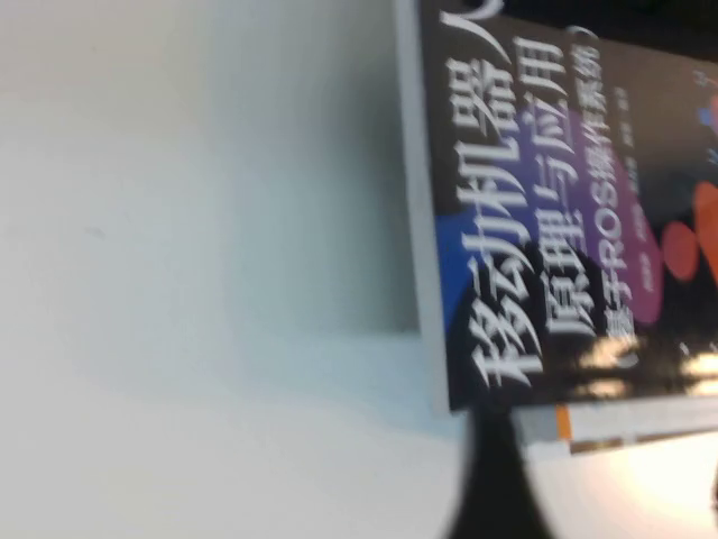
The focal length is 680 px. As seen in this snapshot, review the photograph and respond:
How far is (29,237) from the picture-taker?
27.1 centimetres

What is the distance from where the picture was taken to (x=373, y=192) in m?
0.343

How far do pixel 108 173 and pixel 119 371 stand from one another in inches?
3.32

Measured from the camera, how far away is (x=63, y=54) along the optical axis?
295mm

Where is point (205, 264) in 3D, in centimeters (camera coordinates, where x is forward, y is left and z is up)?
(29.8, 6.6, 0.6)

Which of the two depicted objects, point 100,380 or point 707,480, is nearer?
point 100,380

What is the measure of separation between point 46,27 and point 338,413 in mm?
211

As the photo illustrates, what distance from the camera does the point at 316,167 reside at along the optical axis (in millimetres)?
334

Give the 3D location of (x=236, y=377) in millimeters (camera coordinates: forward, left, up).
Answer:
(292, 51, -43)

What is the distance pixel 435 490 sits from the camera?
0.319 meters

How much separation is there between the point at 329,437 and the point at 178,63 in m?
0.186

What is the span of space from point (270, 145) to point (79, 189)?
0.090 m

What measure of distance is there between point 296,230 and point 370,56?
0.113 metres

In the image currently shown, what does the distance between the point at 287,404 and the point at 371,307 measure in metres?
0.063

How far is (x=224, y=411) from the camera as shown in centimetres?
28.7

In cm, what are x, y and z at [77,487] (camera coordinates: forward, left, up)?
(25.7, 10.4, -7.9)

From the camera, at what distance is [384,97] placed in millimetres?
362

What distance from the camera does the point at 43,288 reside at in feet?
0.882

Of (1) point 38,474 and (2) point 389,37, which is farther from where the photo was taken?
(2) point 389,37

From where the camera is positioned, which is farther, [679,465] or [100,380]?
[679,465]

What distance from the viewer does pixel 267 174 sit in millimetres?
322
